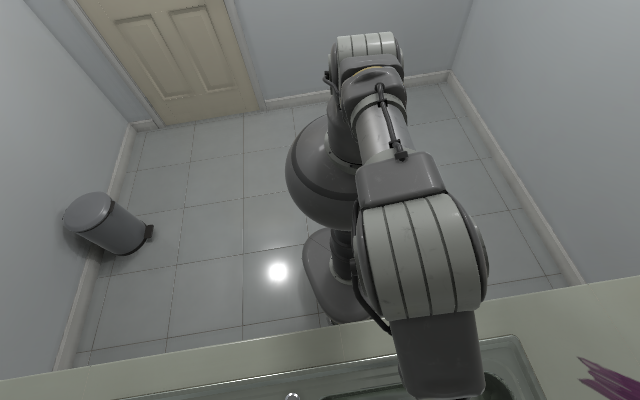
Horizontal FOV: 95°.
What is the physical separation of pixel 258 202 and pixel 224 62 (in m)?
1.01

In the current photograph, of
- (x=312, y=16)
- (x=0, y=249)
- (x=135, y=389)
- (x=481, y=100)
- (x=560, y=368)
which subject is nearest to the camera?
(x=560, y=368)

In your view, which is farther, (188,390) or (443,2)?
(443,2)

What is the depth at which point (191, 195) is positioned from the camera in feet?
6.60

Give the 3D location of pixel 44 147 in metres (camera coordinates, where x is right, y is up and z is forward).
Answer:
(-1.474, 0.281, 1.562)

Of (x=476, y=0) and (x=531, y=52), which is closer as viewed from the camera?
(x=531, y=52)

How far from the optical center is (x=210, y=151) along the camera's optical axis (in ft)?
7.27

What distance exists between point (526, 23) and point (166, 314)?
2450 millimetres

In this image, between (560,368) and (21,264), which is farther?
(21,264)

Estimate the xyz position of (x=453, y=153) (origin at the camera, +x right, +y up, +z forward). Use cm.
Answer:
(91.7, 31.9, 200.4)

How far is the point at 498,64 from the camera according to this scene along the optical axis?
1.77 metres

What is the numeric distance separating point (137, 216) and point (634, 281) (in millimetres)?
2343

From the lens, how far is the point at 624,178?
1151 millimetres

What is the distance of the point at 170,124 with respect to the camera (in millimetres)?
2399

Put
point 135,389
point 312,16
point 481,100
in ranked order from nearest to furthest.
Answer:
point 135,389 → point 312,16 → point 481,100

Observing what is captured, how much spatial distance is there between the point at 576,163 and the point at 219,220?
193.6 cm

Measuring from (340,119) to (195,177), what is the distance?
1.81 metres

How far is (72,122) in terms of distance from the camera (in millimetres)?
1775

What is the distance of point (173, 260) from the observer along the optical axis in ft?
5.79

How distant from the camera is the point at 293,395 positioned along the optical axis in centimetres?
63.0

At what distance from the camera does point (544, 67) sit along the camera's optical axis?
4.724 ft

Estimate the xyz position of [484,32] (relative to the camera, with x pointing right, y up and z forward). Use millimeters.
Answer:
(1041, 1060, 1847)

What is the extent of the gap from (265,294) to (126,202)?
1.24 meters
